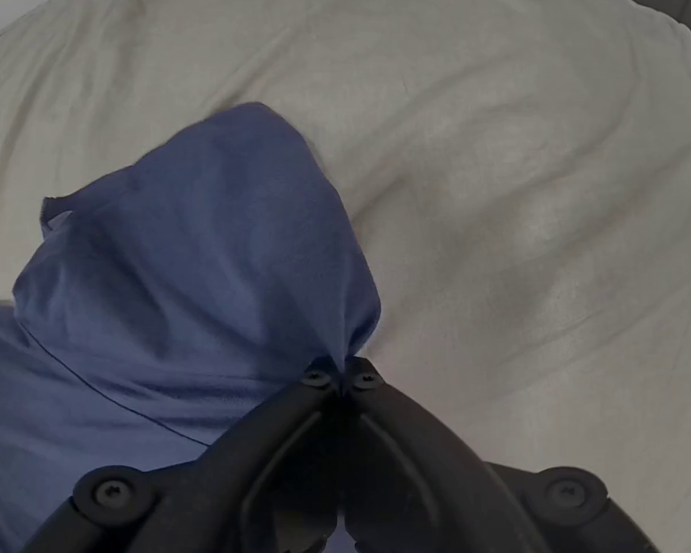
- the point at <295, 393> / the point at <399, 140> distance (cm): 14.4
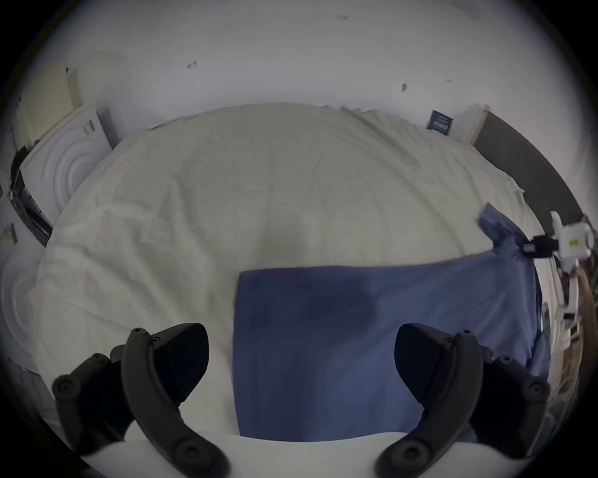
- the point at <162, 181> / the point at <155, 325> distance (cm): 26.5
